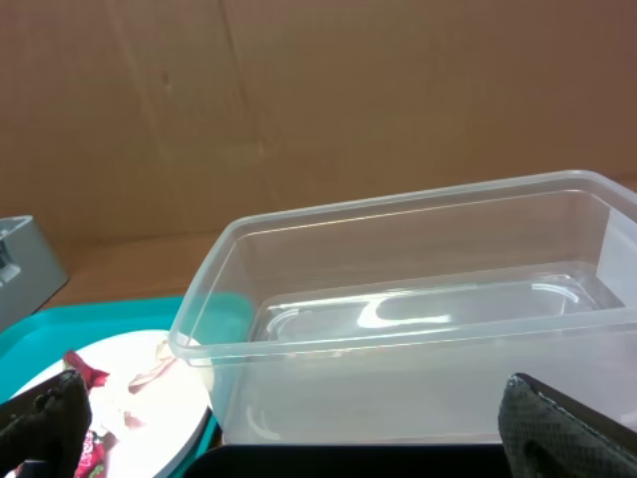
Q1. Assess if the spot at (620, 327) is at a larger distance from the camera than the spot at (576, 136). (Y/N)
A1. N.

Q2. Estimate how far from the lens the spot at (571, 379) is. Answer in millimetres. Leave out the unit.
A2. 248

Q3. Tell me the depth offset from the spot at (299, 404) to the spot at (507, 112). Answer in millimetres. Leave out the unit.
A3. 286

